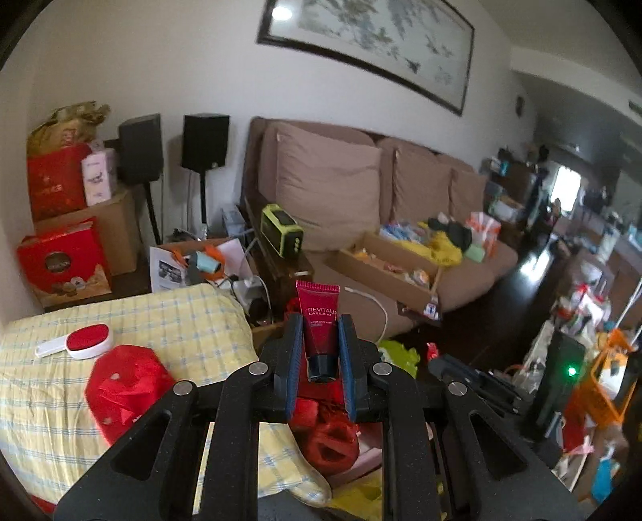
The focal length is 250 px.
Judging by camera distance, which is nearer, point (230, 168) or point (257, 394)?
point (257, 394)

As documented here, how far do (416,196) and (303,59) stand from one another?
3.184 ft

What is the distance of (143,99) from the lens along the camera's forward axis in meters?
0.69

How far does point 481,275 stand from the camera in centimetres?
114.0

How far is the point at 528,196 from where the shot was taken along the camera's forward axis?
2.12m

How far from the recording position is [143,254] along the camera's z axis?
0.80m

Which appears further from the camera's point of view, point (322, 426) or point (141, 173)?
point (141, 173)

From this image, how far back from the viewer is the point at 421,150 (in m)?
1.41

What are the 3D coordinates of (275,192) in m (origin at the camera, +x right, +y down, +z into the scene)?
(-0.175, -0.265, 0.972)

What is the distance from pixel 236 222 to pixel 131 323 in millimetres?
690

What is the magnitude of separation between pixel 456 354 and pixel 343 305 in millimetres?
879

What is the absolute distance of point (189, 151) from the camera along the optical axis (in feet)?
2.64

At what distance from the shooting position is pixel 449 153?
176.2cm

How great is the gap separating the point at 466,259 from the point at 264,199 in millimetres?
1118

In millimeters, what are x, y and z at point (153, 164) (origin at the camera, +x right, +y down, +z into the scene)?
(-561, -315, 660)

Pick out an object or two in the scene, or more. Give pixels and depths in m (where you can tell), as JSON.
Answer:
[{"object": "cloth-covered table", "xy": [209, 316], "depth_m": 0.409}, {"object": "yellow checked bed", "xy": [120, 320], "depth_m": 0.339}, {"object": "red cream tube", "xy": [319, 327], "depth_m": 0.111}, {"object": "flat bag", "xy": [124, 384], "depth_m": 0.227}, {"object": "lint brush", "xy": [80, 341]}]

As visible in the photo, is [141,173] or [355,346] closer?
[355,346]

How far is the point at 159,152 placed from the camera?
67.2 cm
